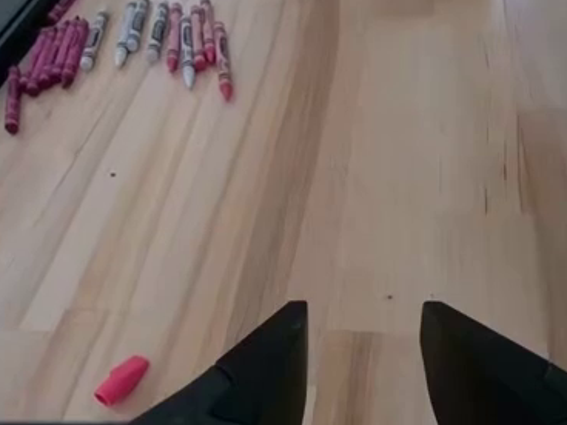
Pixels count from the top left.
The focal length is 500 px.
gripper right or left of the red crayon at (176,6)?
right
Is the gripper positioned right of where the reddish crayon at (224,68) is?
Yes
